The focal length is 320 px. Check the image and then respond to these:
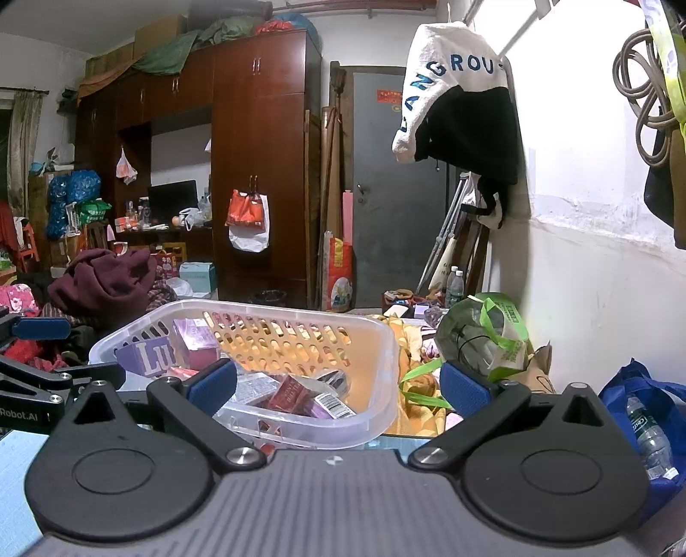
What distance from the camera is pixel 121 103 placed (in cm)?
218.4

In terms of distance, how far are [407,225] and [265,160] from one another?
122.8 cm

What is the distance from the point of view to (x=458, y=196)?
1.643m

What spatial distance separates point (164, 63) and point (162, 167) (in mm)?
1126

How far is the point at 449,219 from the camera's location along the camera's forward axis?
175.9cm

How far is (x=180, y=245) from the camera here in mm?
2497

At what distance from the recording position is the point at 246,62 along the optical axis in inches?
78.14

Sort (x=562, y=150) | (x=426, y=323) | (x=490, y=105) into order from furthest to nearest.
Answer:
1. (x=426, y=323)
2. (x=490, y=105)
3. (x=562, y=150)

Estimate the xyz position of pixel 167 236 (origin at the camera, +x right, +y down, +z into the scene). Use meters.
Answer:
(-1.535, -0.448, 2.547)

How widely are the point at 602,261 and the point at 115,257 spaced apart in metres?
1.412

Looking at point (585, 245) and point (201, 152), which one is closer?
point (585, 245)

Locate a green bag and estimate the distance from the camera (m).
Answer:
(493, 334), 0.612 m

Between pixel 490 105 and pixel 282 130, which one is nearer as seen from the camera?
pixel 490 105

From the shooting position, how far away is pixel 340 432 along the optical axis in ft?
0.608

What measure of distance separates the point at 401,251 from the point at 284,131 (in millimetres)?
1321

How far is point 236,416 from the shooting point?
193 millimetres

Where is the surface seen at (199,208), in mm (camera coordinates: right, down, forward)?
(-1256, -701, 2613)

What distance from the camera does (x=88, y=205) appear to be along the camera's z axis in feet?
7.392
